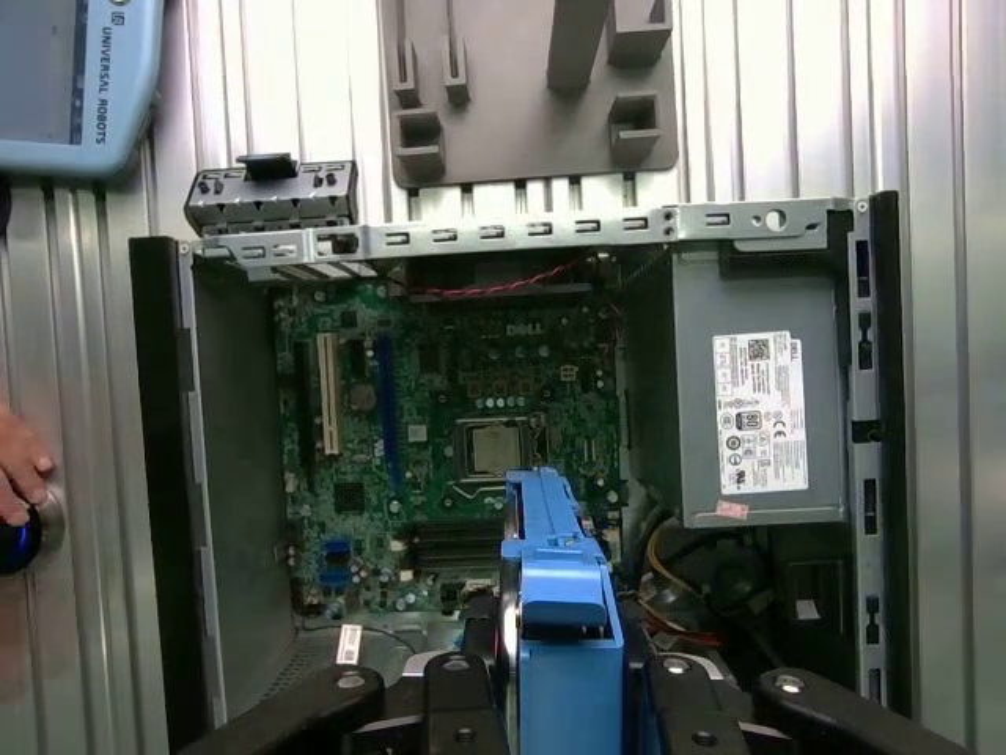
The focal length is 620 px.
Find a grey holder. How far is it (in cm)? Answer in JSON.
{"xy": [508, 87], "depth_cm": 44.7}
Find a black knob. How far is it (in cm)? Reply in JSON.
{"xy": [19, 541], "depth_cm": 44.3}
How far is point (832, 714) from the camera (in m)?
0.099
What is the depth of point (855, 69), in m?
0.447
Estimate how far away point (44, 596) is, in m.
0.477
